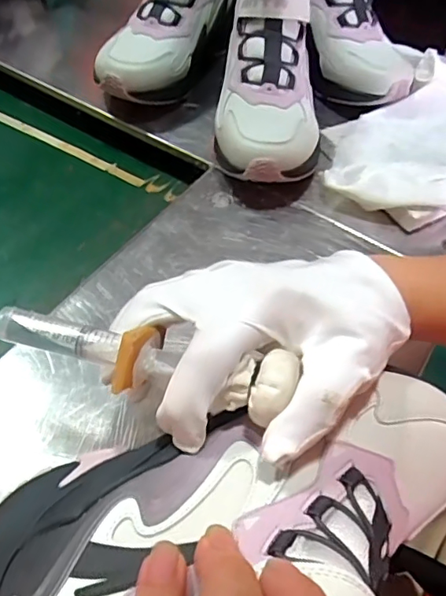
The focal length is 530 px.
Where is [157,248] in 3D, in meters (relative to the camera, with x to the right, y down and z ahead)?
(-0.052, -0.040, 0.415)

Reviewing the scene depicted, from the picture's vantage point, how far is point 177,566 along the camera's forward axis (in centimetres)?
17.5

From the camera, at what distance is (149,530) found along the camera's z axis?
20.1cm

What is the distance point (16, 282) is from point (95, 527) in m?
0.28

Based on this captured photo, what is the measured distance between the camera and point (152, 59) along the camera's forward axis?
48.9cm

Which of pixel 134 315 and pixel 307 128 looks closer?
pixel 134 315

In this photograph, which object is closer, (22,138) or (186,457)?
(186,457)

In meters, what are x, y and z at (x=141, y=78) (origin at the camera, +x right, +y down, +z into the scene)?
(-0.076, -0.205, 0.482)

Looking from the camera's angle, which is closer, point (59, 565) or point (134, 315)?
point (59, 565)

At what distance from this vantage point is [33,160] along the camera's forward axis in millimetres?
521

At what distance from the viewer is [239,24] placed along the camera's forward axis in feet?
1.49

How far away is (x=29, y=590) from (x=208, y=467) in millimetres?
80

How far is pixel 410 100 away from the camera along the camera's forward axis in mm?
523

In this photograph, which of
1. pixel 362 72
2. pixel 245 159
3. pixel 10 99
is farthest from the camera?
pixel 10 99

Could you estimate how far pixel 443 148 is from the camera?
49.7 centimetres

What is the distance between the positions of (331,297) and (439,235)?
277 mm

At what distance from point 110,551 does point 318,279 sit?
147mm

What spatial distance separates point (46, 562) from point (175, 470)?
0.06m

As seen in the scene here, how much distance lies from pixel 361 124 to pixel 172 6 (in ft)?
0.71

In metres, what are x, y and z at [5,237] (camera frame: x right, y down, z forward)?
(-0.192, -0.054, 0.453)

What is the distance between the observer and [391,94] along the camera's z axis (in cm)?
51.6

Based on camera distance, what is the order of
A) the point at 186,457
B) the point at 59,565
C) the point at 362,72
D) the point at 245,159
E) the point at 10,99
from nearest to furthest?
the point at 59,565, the point at 186,457, the point at 245,159, the point at 362,72, the point at 10,99

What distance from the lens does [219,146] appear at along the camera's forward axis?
0.45 meters
